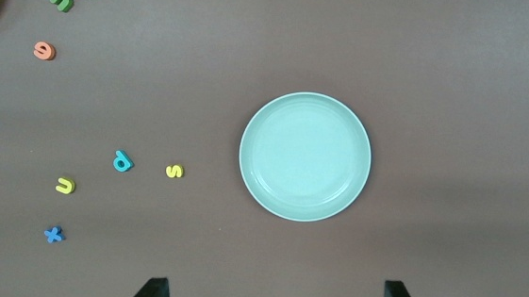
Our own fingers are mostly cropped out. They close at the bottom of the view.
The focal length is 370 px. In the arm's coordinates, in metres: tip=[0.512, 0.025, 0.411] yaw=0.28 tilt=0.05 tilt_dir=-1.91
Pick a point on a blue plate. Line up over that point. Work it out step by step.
Blue plate: pixel (305, 150)
Where the gripper would land: (302, 152)
Offset right in the picture: about 0.003 m
Offset up in the picture: about 0.004 m
Picture right, in the arm's axes = (cos(yaw), sin(yaw)) = (cos(0.28), sin(0.28)) = (0.961, 0.276)
Picture up, in the arm's axes = (-sin(yaw), cos(yaw)) = (-0.276, 0.961)
Move = offset right * picture right + offset up * picture up = 0.003 * (0.961, 0.276) + 0.004 * (-0.276, 0.961) = (0.002, 0.005) m
Goal = tip + move = (0.512, 0.025) + (0.002, 0.005) = (0.514, 0.030) m
Distance to move = sqrt(0.002^2 + 0.005^2) = 0.005 m
Already lined up (within 0.02 m)? 0.005 < 0.02, so yes
